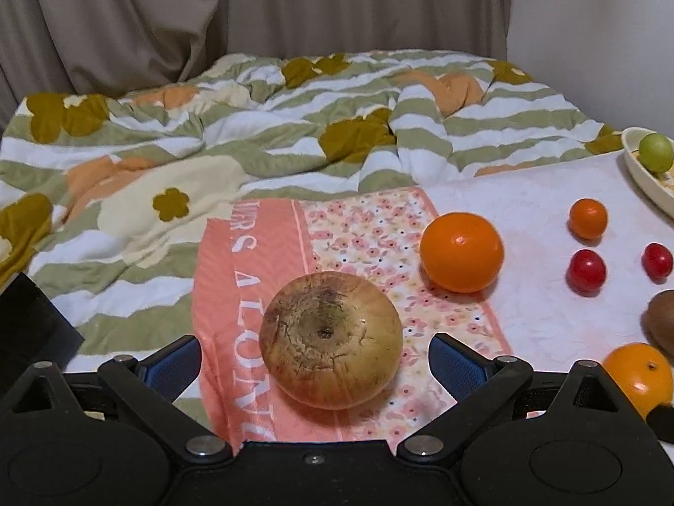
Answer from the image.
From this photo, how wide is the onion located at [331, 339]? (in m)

0.071 m, roughly.

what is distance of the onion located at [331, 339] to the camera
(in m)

That's 0.167 m.

